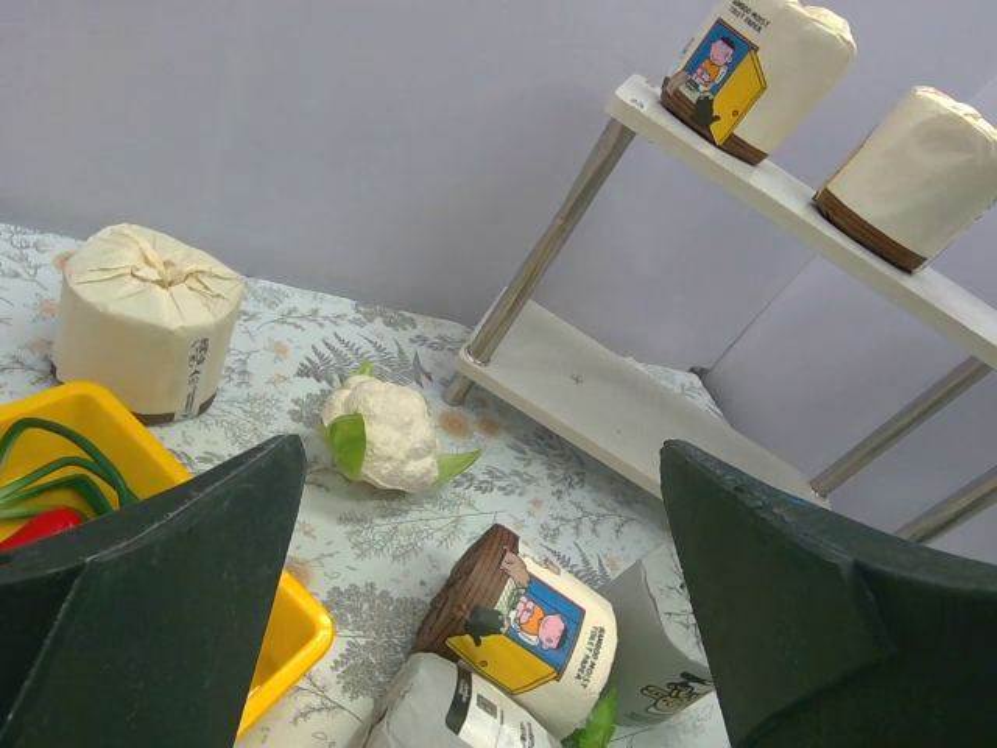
### To open up space between the gripper and the yellow tray located at (299,630), which way should the gripper move sideways?
A: left B: right
B

### In the photo, does the yellow tray located at (299,630) lie right or left of the labelled cream roll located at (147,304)?
A: left B: right
B

